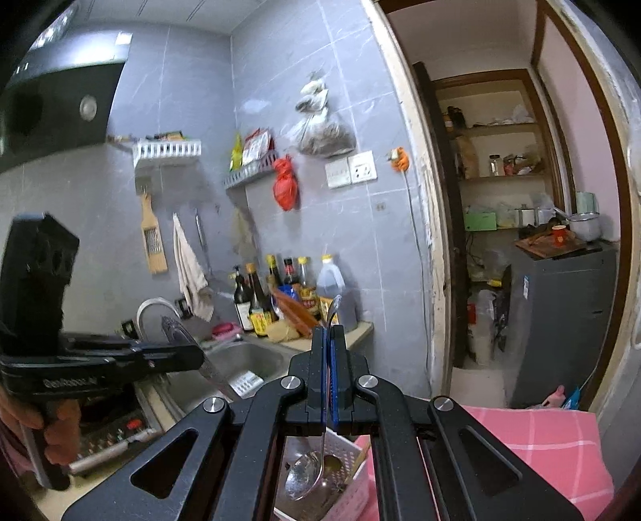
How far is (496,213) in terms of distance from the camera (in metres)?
1.462

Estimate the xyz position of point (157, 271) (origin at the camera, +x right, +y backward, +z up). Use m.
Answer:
(-0.580, -0.735, -0.005)

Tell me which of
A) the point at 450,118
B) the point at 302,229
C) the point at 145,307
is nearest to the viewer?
the point at 145,307

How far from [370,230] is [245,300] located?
1.675ft

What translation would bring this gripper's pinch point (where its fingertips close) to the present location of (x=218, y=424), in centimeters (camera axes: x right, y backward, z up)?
(-3.1, 7.3, -0.8)

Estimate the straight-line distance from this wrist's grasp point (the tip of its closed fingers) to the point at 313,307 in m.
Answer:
0.772

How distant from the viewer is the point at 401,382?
2.617 feet

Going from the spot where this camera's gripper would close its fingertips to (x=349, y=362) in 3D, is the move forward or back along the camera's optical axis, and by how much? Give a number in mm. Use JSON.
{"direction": "back", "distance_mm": 37}

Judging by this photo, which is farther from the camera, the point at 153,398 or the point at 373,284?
the point at 373,284

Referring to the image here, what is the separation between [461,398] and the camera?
1153 millimetres

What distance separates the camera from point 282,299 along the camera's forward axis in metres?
0.714

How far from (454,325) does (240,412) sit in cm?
84.5

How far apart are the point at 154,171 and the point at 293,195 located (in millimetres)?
543

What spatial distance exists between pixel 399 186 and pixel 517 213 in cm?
135.7

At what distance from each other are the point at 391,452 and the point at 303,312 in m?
0.717

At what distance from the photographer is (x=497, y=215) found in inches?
57.32

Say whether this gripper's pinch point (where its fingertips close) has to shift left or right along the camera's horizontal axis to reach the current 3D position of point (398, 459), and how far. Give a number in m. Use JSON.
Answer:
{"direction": "right", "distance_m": 0.018}

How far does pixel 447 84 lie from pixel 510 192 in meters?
0.943

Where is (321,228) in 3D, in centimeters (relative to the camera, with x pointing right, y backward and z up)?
(0.0, -83.7, 14.3)

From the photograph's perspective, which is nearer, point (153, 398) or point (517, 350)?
point (153, 398)

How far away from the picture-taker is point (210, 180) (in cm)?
89.9

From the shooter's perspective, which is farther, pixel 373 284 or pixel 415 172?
pixel 373 284

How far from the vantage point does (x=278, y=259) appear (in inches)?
39.85

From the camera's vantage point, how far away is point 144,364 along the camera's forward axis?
11.3cm

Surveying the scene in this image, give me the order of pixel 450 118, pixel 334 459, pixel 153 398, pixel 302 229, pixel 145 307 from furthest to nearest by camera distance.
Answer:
pixel 450 118 → pixel 302 229 → pixel 145 307 → pixel 153 398 → pixel 334 459

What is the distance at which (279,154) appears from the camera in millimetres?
866

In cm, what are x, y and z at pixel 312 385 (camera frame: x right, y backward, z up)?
(-0.3, -7.8, -3.9)
